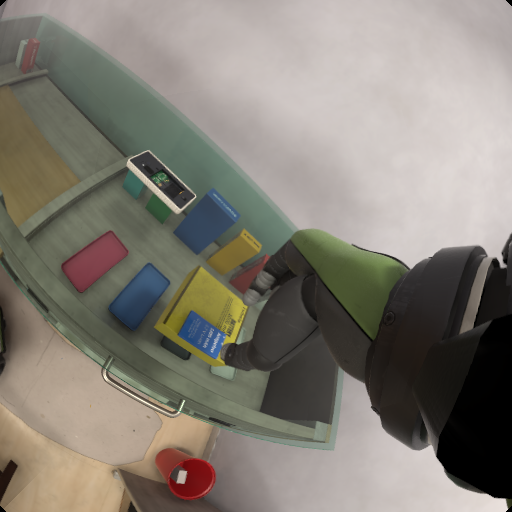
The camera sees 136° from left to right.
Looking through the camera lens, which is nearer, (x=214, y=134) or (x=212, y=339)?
(x=212, y=339)

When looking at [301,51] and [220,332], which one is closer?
[220,332]

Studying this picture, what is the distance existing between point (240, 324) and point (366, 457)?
730 millimetres

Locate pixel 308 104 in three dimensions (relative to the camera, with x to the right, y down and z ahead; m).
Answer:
(0.120, -0.346, 0.398)

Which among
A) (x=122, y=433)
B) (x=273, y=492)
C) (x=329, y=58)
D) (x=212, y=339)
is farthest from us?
(x=122, y=433)

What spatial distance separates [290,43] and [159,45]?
35.5 centimetres

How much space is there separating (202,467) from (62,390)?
0.780 meters

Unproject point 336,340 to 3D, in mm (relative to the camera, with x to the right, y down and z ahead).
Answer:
(27, 28, 65)

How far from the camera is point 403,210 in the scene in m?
0.487

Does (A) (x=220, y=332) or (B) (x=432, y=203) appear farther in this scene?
(B) (x=432, y=203)

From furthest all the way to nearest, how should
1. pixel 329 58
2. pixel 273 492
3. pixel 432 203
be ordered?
pixel 273 492, pixel 432 203, pixel 329 58

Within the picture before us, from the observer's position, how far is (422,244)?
52.5 centimetres

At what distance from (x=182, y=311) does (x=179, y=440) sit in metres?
1.206

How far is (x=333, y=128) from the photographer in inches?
16.49

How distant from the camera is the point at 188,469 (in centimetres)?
71.4

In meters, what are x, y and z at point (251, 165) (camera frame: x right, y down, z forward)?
(-0.012, -0.240, 0.537)

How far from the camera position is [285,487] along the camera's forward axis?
491mm

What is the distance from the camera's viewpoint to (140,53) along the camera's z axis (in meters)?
0.356

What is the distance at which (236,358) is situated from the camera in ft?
0.404

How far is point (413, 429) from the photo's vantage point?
1.08 inches

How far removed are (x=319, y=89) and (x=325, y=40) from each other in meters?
0.129

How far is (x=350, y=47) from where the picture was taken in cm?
27.7

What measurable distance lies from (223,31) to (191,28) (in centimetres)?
9.3
